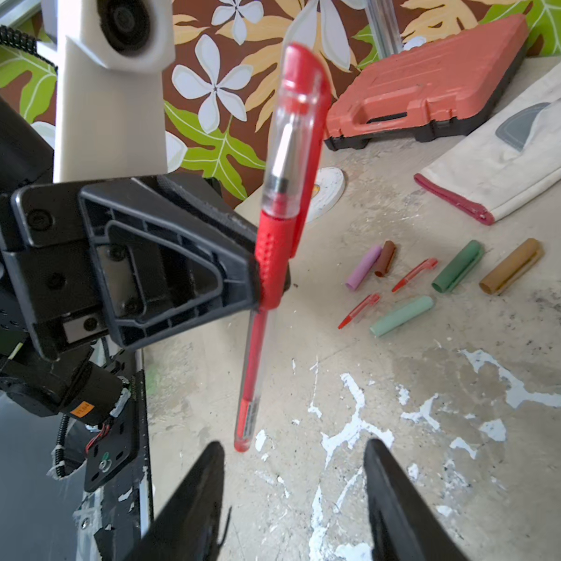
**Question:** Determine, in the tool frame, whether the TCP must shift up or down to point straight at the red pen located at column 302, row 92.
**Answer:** up

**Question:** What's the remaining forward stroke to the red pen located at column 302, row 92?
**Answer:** 1.8 centimetres

